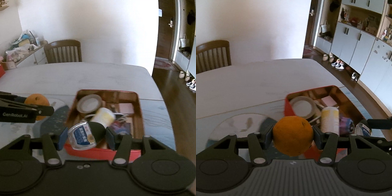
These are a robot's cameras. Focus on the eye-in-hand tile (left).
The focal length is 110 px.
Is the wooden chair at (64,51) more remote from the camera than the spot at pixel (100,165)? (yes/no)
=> yes
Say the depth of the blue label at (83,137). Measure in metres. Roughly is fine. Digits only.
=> 0.13
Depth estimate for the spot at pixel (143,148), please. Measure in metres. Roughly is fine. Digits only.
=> 0.07
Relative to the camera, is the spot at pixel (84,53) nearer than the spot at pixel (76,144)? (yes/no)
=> no
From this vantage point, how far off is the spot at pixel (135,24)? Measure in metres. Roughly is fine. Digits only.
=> 0.93
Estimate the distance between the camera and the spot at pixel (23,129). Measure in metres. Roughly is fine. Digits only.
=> 0.30
